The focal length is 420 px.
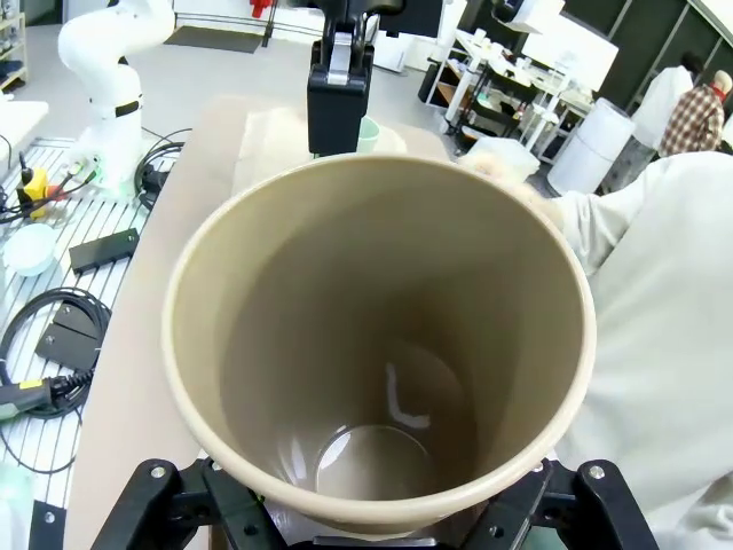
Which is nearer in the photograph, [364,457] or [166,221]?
[364,457]

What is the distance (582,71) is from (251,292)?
3.322m

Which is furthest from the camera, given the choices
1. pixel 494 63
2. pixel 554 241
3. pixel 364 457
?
pixel 494 63

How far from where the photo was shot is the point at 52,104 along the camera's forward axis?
201.4 cm

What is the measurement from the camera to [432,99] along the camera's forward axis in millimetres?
3386

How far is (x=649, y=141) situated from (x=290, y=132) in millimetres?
3274

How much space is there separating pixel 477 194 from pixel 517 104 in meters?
3.295

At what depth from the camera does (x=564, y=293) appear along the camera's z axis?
92 millimetres

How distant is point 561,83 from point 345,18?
3.134 metres

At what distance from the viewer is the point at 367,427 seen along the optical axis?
0.179 metres

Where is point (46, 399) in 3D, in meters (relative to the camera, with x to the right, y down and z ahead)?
(-0.462, 0.162, 0.445)

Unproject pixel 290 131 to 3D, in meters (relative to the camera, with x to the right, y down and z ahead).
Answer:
(-0.169, -0.317, 0.808)

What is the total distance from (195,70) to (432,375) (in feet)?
11.081

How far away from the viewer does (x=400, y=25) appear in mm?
240

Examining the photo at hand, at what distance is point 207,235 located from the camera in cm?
9.8

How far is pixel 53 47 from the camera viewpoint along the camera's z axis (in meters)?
2.538

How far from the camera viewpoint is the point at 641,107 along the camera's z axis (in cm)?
281.7

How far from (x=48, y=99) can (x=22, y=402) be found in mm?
2783

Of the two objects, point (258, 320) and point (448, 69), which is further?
point (448, 69)

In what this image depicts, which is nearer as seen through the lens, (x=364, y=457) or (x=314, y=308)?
(x=314, y=308)

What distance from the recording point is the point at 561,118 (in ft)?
9.617

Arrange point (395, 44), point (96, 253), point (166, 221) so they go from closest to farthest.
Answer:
point (166, 221) < point (96, 253) < point (395, 44)

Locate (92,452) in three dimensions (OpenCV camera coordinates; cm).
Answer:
(-30.1, 18.0, 35.0)
